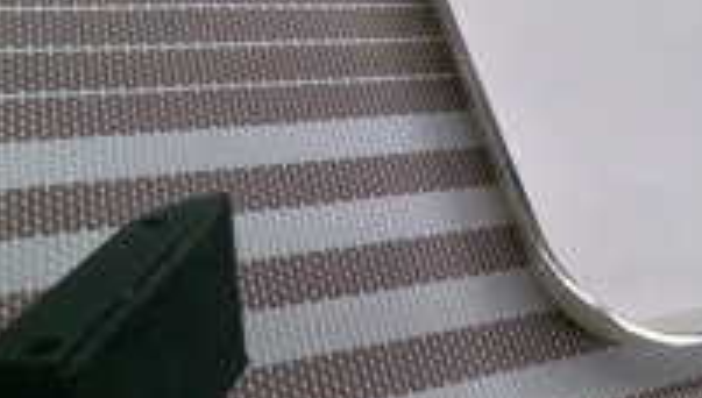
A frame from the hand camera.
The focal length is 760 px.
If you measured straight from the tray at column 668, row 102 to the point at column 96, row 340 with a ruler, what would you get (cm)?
18.8 cm
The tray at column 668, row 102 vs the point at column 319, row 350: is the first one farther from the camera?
Yep
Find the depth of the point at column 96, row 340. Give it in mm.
70 mm
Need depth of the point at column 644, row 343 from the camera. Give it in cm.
14.9 cm
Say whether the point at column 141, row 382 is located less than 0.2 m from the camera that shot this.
Yep
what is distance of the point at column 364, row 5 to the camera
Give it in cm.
20.9 cm
